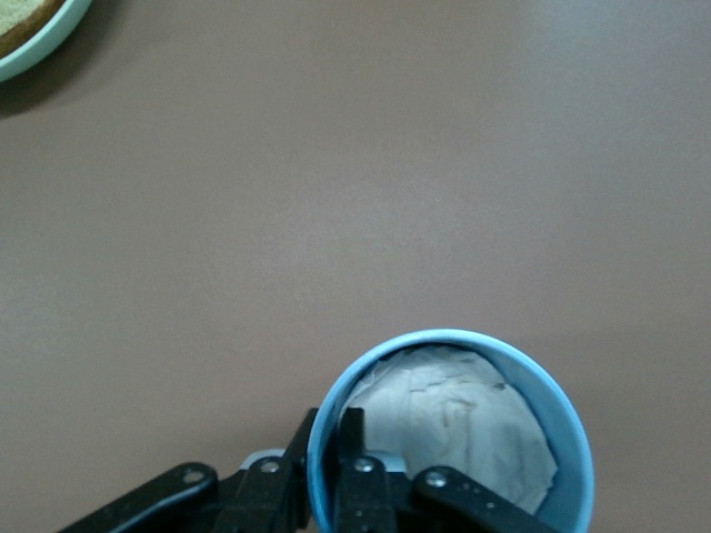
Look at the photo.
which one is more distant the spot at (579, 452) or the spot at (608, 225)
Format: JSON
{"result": "spot at (608, 225)"}
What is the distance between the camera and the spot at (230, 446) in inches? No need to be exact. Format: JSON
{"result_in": 9}
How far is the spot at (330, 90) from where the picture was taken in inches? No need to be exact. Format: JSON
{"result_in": 10}
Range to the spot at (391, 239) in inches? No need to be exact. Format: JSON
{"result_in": 9}
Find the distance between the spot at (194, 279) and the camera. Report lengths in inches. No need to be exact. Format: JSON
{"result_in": 9}
